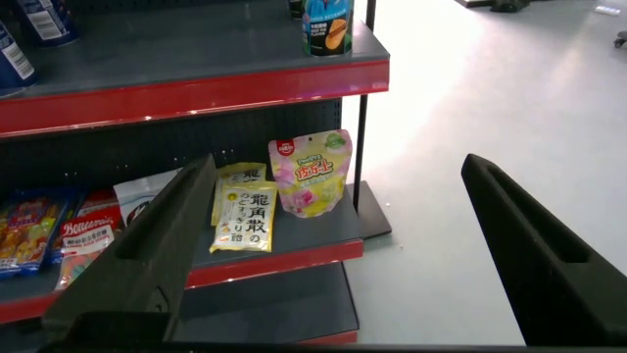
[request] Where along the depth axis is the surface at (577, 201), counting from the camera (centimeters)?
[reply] Maybe 149.2 cm.
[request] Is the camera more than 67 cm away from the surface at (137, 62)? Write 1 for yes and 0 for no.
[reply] 0
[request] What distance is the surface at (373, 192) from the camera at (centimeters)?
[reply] Estimated at 149.7 cm.
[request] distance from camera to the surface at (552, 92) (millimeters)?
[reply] It's about 2076 mm away.
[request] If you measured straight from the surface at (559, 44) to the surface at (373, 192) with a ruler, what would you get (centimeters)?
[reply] The distance is about 222.9 cm.
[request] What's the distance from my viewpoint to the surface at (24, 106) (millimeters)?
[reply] Estimated at 357 mm.
